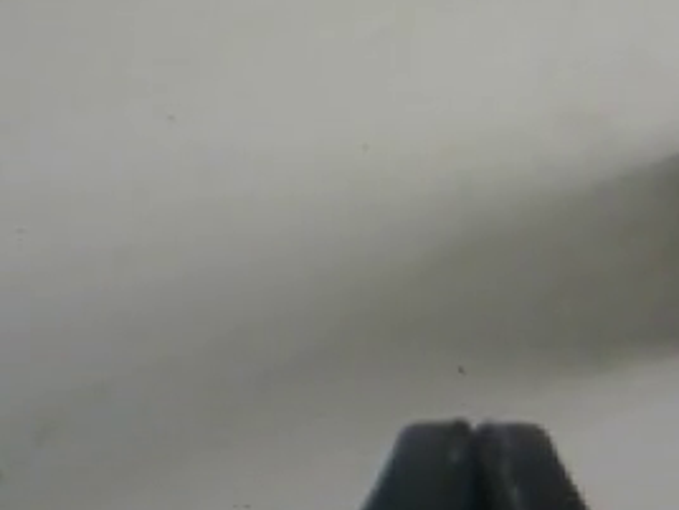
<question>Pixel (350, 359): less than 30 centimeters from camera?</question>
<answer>no</answer>
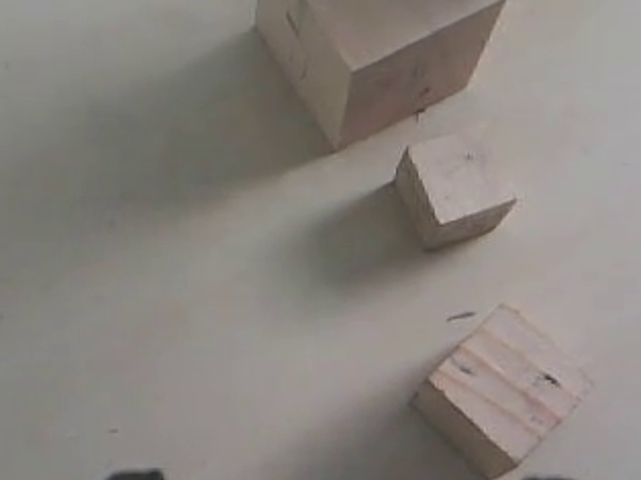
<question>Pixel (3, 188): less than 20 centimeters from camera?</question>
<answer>no</answer>
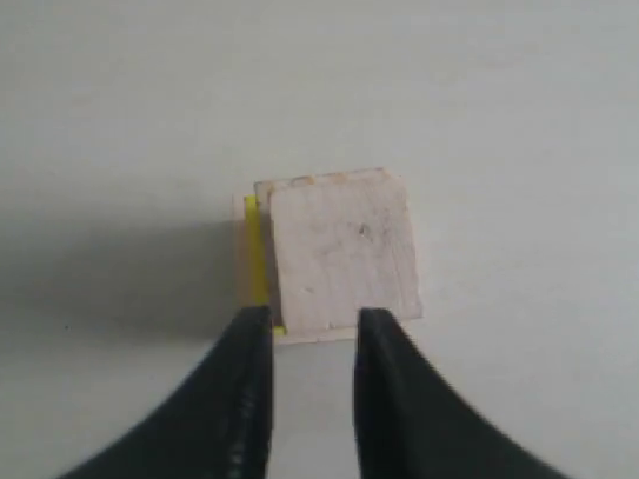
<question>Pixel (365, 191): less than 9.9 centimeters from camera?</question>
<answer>no</answer>
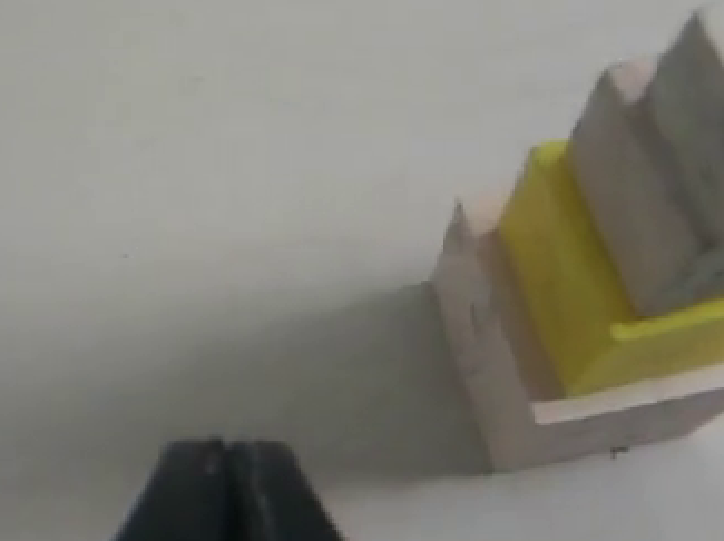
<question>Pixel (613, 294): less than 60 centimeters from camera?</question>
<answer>yes</answer>
